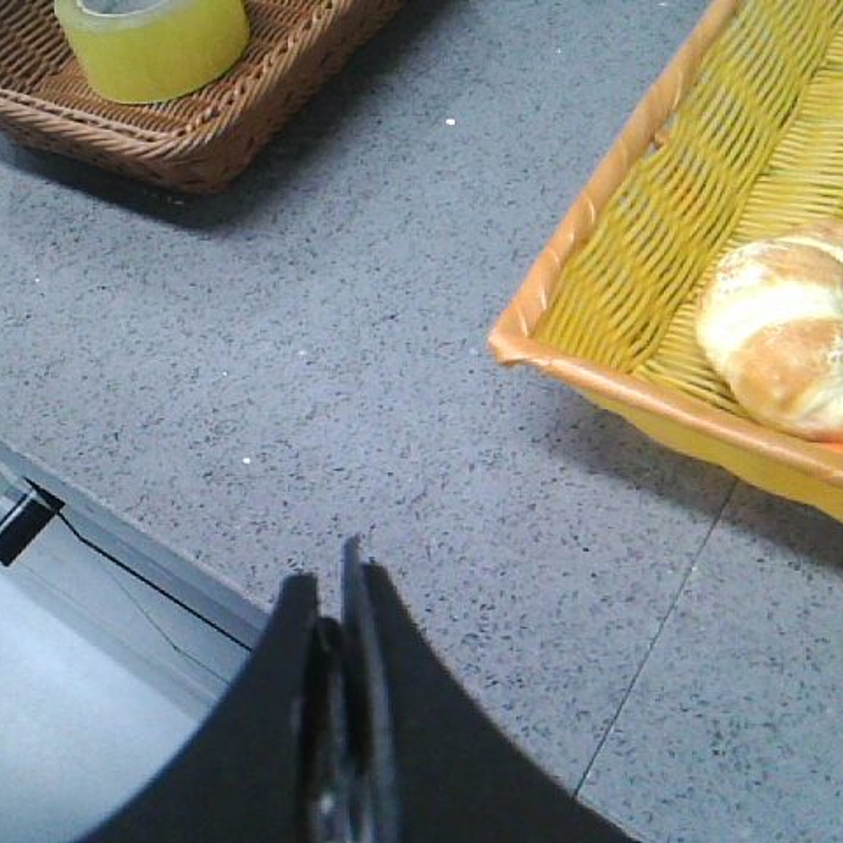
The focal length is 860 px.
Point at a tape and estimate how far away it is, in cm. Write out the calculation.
Position in the image: (144, 51)
Opposite edges: (74, 51), (241, 51)
Apparent span = 241 − 74 = 167 px
Real span ≈ 10.1 cm
Depth = focal length × real span / apparent span = 860 × 10.1 / 167 = 52.0 cm
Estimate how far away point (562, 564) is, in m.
0.33
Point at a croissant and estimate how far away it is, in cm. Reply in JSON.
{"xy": [792, 306], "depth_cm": 30.3}
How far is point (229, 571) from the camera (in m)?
0.35
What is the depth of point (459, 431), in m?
0.37
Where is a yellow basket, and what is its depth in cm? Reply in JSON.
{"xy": [757, 136], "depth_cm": 41.1}
